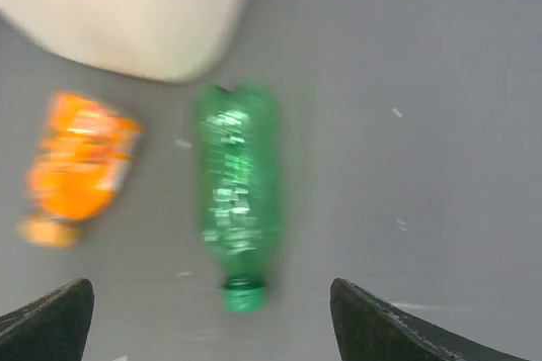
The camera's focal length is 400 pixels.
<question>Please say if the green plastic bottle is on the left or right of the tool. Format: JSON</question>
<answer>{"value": "right"}</answer>
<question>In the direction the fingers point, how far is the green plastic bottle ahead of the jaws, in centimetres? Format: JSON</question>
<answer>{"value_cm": 9.7}</answer>
